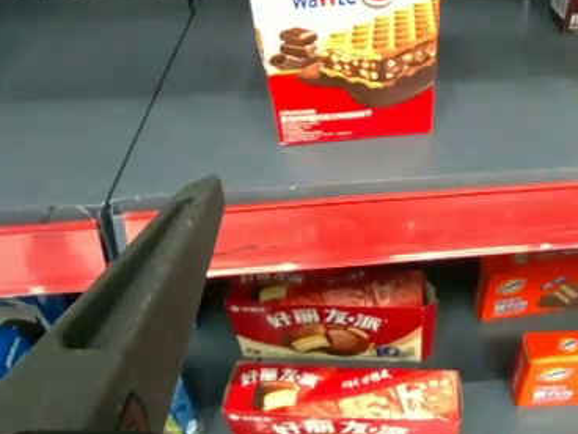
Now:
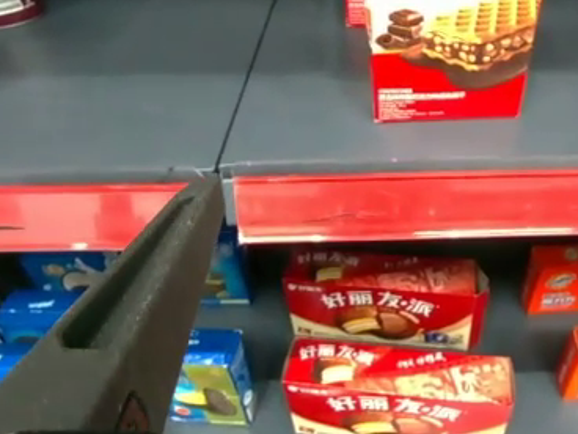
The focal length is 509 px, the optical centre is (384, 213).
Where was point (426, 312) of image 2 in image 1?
[374, 326]
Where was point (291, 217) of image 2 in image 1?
hidden
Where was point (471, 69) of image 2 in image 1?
[375, 87]
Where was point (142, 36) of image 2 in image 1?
[44, 60]
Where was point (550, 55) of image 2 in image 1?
[471, 64]
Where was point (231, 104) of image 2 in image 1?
[131, 132]
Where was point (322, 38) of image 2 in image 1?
[237, 55]
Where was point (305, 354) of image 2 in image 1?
[246, 380]
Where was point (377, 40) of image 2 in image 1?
[271, 60]
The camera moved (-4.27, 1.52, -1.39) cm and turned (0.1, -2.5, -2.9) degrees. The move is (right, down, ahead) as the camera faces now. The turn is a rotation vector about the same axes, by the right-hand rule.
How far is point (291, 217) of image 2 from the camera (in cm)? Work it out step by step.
Match in image 1: hidden, so can't triangulate
Depth by eye ≈ 30.7 cm
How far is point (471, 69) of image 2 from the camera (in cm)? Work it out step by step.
Match in image 1: (375, 87)
Lens distortion: small
With the camera's turn undone = (375, 87) rotated by (-0.1, 2.5, 2.9) degrees = (404, 88)
Shift in x = 404 - 471 = -67 px
Pixels from centre = 404 - 384 = 20 px
Depth = (focal length * move right - pixels from centre * move ahead) / shift = (509 * (-4.27) - 20 * (-1.39)) / (-67) = (-2173.43 - (-27.8)) / (-67) = -2145.63 / (-67) = 32.0 cm
